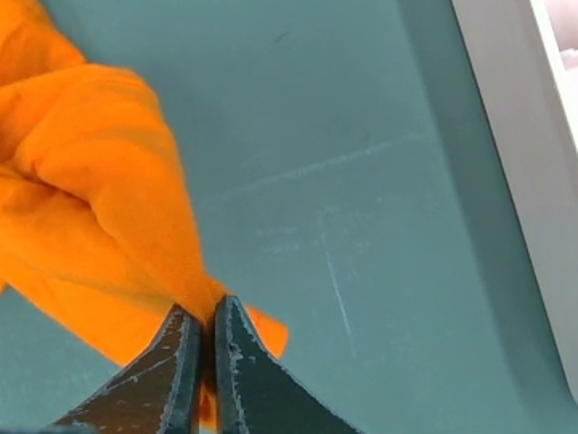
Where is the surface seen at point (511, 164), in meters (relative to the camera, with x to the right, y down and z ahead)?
(0.105, -0.025, 0.310)

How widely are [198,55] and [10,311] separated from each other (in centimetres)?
15.6

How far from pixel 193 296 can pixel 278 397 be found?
0.184 feet

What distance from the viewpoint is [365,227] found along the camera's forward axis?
1.038ft

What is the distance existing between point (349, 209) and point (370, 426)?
0.11 metres

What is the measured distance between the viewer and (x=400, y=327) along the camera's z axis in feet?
1.04

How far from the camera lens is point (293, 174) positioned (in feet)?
1.03

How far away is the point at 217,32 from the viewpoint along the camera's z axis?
30.9 centimetres

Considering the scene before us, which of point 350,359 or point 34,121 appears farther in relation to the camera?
point 350,359

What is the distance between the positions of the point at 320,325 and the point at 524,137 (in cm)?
12.7

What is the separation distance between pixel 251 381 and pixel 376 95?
0.802ft

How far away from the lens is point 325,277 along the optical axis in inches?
12.36

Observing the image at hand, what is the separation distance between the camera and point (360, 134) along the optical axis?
0.32 m

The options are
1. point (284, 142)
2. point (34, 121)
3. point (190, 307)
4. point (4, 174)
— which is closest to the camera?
point (190, 307)

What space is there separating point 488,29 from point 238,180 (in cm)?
13.2

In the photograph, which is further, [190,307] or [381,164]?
[381,164]

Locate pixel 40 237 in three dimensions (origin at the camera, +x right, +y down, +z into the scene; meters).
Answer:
(-0.086, 0.007, 0.211)

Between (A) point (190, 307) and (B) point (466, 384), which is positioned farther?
(B) point (466, 384)

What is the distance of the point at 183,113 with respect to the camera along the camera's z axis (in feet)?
1.01

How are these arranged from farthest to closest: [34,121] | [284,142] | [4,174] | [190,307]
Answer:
1. [284,142]
2. [34,121]
3. [4,174]
4. [190,307]

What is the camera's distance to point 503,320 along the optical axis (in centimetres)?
32.4

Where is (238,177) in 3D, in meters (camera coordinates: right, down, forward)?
(-0.025, -0.019, 0.310)

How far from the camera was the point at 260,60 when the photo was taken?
1.023 ft
